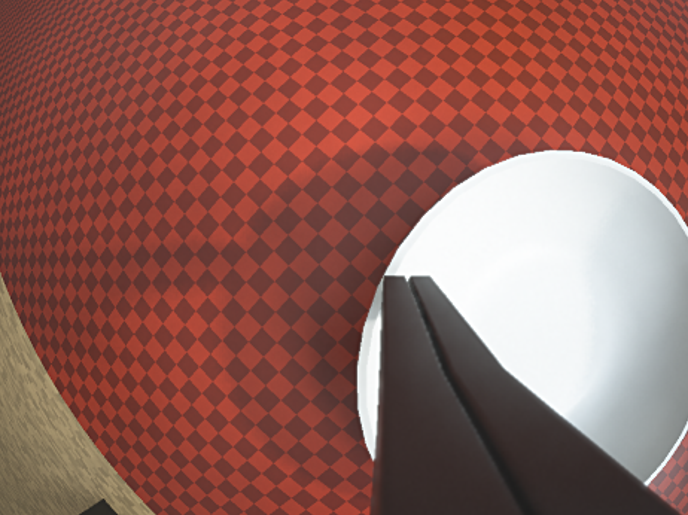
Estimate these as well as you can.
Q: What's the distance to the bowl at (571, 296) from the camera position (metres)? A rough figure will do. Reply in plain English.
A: The depth of the bowl at (571, 296) is 0.13 meters.
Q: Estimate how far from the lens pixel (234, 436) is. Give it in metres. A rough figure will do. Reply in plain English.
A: Pixel (234, 436) sits 0.15 meters from the camera.
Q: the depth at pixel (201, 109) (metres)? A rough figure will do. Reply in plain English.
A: Judging by eye, pixel (201, 109) is 0.16 meters from the camera.
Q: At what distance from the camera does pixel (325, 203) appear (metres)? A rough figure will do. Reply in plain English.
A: In camera coordinates, pixel (325, 203) has a depth of 0.15 meters.
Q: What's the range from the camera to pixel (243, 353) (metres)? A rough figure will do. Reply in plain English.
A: Along the camera's viewing axis, pixel (243, 353) is 0.15 meters out.
